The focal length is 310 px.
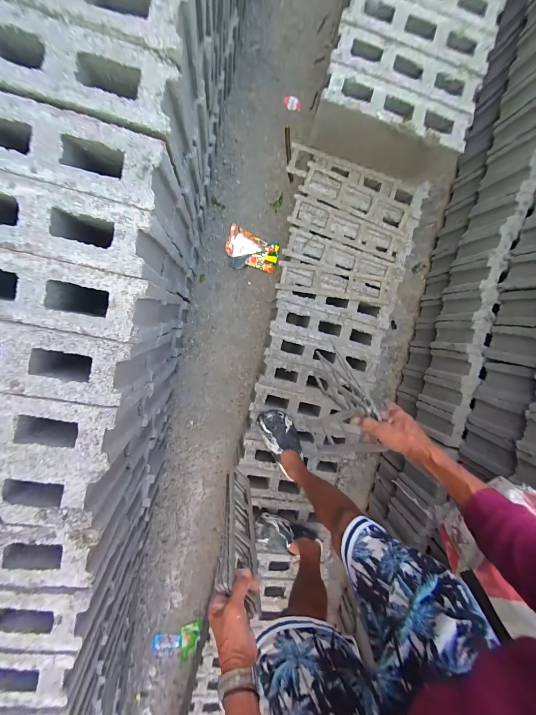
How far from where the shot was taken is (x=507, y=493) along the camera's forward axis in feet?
2.061

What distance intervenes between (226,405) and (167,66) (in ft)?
3.499

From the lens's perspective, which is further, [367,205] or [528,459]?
[367,205]

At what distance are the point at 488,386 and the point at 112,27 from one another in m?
1.117

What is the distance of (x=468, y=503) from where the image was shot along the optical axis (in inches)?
16.52

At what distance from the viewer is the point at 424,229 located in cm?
138.7

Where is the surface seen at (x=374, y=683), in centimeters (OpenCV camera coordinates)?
(15.0, 45.9, 43.2)

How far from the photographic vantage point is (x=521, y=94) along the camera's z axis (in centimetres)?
97.3

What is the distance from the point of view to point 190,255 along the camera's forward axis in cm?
99.6

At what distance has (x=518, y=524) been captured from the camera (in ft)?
1.198

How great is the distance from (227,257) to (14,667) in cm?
118.6

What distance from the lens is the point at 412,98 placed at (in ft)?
2.637

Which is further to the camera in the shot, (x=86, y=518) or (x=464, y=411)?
(x=464, y=411)

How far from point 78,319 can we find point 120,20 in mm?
394

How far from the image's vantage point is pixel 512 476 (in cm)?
76.3

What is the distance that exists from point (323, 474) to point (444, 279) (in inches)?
34.81

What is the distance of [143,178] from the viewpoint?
1.389ft

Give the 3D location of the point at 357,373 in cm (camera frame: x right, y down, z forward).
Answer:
(31.9, 5.7, 109.1)

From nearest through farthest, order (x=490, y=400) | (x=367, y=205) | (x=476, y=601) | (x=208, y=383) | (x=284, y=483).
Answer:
(x=476, y=601), (x=490, y=400), (x=367, y=205), (x=284, y=483), (x=208, y=383)

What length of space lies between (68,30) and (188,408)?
1.095m

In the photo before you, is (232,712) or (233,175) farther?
(233,175)

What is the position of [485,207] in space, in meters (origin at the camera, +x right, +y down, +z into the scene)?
(0.716, -0.494, 1.011)

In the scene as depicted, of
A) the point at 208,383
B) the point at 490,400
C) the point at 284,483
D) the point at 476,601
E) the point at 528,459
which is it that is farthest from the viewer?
the point at 208,383
